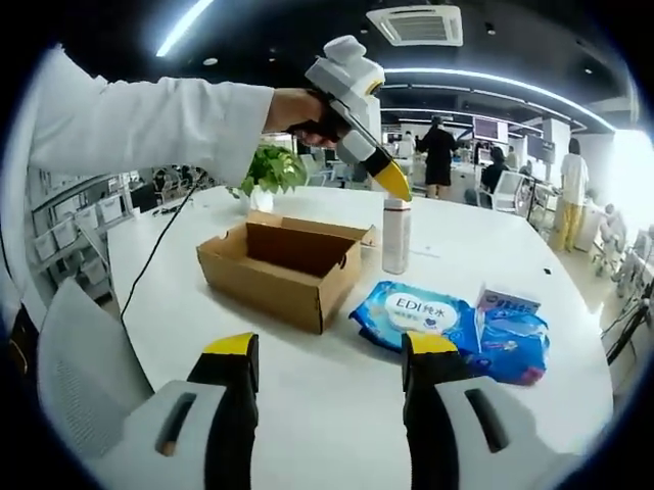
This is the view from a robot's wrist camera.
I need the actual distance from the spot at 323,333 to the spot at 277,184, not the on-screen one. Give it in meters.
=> 0.65 meters
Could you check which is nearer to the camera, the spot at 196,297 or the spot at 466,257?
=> the spot at 196,297
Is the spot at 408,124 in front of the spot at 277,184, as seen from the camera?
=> no
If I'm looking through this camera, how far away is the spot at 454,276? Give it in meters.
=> 0.40 meters
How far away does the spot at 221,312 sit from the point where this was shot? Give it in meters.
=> 0.34 meters
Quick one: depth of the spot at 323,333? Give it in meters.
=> 0.30 meters
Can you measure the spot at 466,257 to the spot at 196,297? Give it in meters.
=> 0.63 meters
